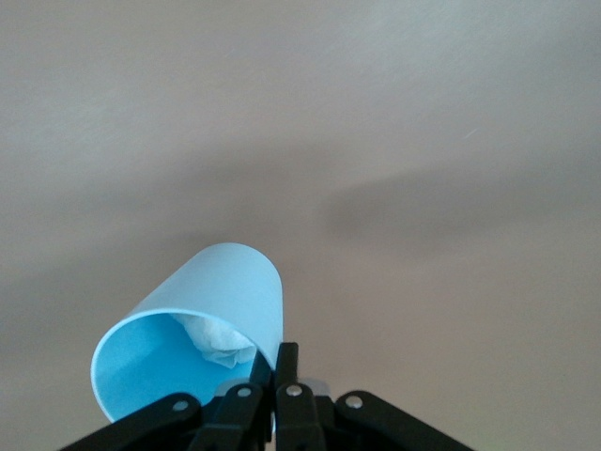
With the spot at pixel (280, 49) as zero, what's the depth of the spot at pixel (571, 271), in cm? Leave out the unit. 4.8
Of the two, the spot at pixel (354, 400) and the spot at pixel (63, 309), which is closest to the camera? spot at pixel (354, 400)
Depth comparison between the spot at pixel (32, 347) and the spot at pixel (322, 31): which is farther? spot at pixel (32, 347)
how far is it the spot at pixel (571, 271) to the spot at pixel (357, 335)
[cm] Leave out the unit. 20.5
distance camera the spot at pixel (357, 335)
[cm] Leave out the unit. 36.3
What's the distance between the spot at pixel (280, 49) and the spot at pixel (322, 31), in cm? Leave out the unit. 3.5
